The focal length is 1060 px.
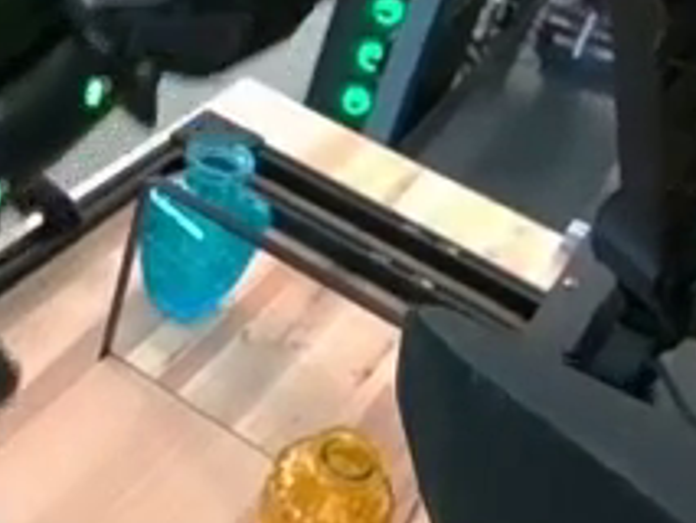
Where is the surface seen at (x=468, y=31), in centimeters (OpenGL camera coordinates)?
(26.0, 52.1, -248.3)

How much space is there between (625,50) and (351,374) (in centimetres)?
29.3

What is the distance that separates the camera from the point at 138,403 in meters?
0.630

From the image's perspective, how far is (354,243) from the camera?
0.871m

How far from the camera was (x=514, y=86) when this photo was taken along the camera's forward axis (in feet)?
9.280

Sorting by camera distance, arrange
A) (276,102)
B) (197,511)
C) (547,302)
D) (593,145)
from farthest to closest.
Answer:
(593,145), (276,102), (547,302), (197,511)

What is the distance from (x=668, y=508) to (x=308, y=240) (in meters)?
0.795

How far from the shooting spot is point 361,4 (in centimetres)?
239.8

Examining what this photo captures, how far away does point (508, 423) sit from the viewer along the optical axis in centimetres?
9.2

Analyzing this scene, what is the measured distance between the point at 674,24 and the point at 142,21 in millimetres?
290

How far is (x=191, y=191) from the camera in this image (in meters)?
0.698

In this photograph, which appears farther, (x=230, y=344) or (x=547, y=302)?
(x=547, y=302)

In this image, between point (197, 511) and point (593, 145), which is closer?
point (197, 511)

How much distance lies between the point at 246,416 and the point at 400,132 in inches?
58.55

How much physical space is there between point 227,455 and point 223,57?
27.8 cm

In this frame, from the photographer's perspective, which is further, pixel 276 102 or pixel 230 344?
pixel 276 102

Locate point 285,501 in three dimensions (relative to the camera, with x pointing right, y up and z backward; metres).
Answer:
(-0.032, -0.115, -0.525)

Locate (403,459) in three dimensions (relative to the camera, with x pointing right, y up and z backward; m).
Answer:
(0.031, -0.127, -0.728)

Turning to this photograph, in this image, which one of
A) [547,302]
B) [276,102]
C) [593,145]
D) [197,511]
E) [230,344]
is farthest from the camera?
[593,145]

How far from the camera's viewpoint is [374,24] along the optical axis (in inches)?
93.55

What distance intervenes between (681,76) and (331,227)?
13.31 inches

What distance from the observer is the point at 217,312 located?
777 millimetres

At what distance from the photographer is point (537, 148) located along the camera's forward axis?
260.3 cm
